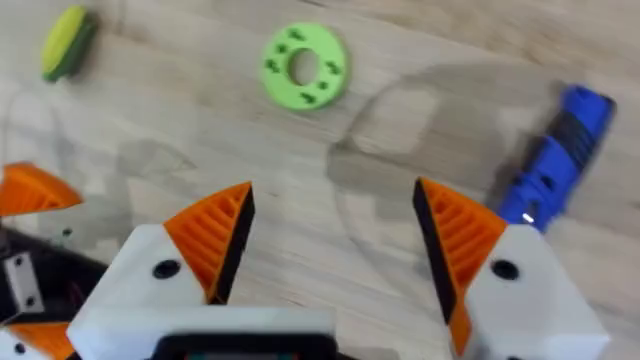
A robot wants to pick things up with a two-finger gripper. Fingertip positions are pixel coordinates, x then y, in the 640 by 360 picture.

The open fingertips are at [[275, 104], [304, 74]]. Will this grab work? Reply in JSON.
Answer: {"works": true}

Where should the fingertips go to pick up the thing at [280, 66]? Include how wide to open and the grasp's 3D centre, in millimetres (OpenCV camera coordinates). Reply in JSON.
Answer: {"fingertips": [[284, 108], [294, 21]], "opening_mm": 90, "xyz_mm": [-37, -116, 390]}

